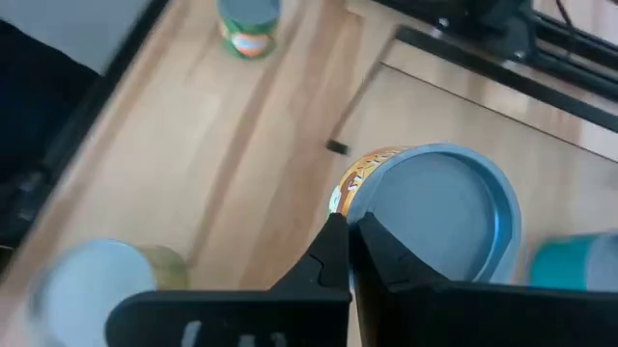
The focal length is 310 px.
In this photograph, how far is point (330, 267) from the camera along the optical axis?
0.07m

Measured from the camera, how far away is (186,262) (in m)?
0.28

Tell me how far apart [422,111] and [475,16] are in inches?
5.61

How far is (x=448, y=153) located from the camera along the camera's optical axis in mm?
117

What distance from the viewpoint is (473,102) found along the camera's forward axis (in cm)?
38.2

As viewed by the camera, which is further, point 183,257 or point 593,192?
point 593,192

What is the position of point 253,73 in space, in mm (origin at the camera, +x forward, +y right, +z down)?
(340, -64, -110)

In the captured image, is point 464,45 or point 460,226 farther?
point 464,45

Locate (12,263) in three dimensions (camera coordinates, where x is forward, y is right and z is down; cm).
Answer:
(25.3, -24.5, 7.3)

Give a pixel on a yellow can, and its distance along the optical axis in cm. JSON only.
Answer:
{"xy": [431, 208], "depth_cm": 12.0}

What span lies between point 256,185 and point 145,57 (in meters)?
0.18

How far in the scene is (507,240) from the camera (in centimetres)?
12.1

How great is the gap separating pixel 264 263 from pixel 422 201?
0.20 meters

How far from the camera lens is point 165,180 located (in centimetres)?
29.4

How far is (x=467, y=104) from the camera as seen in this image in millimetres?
380

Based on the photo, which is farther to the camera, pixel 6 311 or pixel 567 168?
pixel 567 168

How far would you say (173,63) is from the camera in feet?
1.07

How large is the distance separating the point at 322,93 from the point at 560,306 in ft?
1.09
